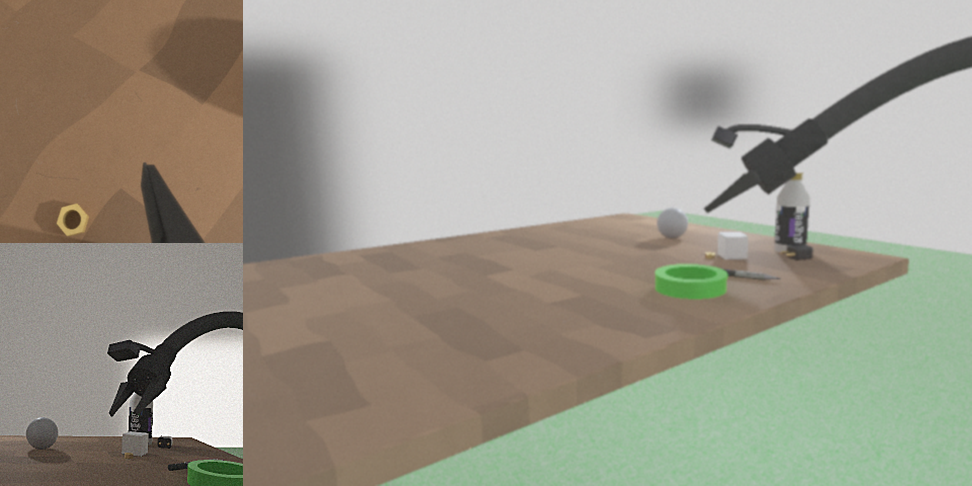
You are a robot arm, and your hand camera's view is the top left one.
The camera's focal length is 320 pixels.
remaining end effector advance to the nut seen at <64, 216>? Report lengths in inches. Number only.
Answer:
1.6
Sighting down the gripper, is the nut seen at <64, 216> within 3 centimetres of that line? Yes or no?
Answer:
no
